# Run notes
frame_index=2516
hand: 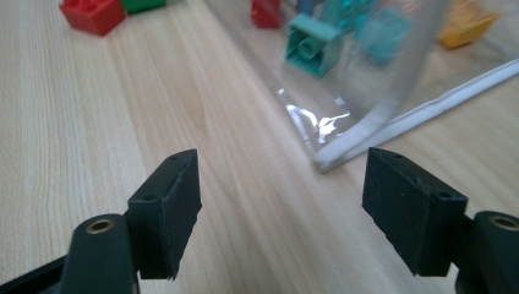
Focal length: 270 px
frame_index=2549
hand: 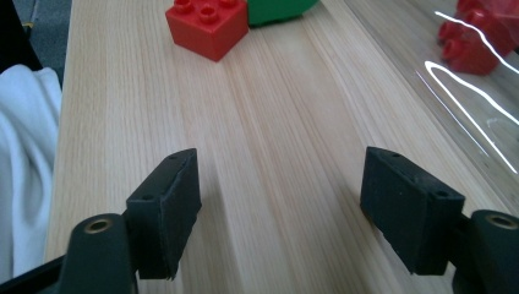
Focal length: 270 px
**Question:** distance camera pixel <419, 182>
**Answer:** 0.066 meters

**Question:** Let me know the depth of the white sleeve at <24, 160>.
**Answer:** 0.151 meters

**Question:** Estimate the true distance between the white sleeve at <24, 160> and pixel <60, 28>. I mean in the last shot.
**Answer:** 1.380 meters

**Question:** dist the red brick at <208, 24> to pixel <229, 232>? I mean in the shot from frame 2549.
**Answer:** 0.099 meters

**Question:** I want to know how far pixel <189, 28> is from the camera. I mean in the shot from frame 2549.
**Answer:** 0.135 meters

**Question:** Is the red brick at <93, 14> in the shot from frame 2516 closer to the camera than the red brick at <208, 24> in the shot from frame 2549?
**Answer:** no

